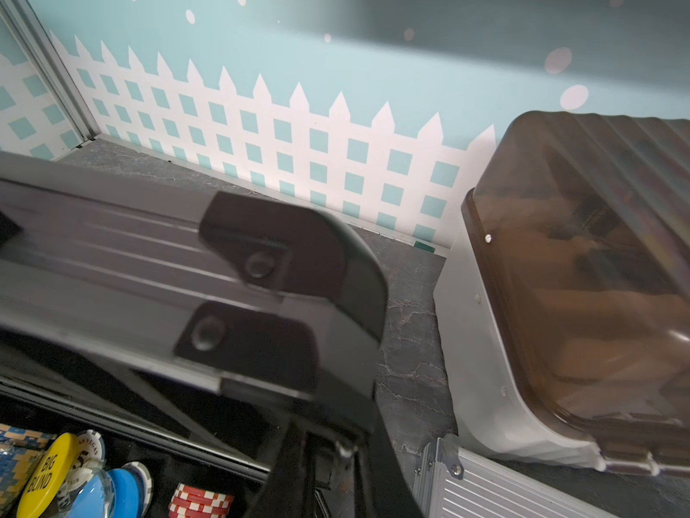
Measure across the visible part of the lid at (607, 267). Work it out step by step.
Actual size: about 18.4 cm
Edge pixels: (607, 116), (607, 440)
Apparent size = 440 - 116 = 324 px
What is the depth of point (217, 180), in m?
0.499
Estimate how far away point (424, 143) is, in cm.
36.5
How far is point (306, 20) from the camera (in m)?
0.328
